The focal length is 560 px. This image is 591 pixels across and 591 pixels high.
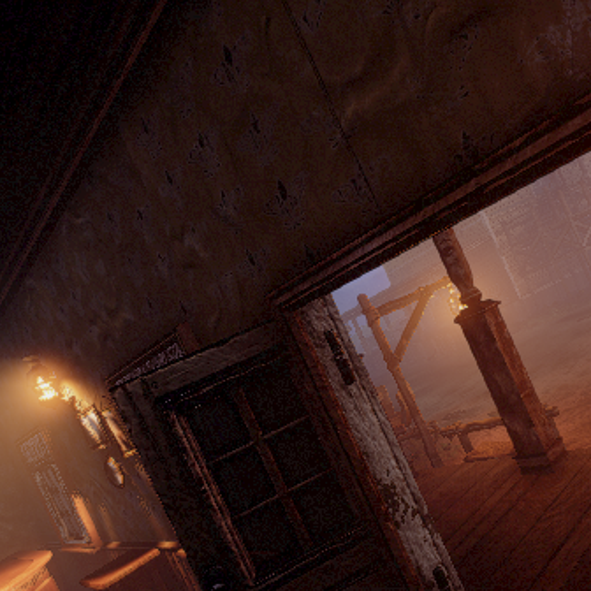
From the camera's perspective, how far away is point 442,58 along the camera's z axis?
6.61 feet

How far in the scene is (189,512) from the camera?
8.89 ft

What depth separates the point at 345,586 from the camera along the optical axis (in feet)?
8.99

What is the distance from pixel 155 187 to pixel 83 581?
3.87m

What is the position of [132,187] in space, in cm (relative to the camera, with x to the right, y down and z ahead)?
(-103, -67, 379)

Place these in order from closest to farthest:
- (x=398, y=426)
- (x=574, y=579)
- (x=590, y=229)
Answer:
(x=574, y=579) < (x=398, y=426) < (x=590, y=229)

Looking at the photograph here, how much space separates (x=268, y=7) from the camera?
2.55m

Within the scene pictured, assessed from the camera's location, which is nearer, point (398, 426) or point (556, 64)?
point (556, 64)

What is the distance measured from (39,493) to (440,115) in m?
7.79

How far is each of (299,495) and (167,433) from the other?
1042 millimetres

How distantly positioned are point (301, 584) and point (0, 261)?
4.46 metres

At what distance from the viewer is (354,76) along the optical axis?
7.56 feet

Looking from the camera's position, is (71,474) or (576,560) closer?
(576,560)

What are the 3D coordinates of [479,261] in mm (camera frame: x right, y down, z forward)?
(8903, -1557, 26828)

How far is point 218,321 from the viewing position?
348 cm

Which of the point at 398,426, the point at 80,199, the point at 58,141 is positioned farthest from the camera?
the point at 398,426

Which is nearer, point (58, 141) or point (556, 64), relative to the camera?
point (556, 64)

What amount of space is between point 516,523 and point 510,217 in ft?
78.5

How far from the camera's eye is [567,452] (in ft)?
16.7

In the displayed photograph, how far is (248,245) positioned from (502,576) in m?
2.77

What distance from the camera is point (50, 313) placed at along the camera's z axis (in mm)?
5577

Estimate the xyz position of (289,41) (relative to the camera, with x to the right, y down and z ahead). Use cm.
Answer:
(-2, -106, 251)

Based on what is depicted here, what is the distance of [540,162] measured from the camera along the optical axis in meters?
1.74
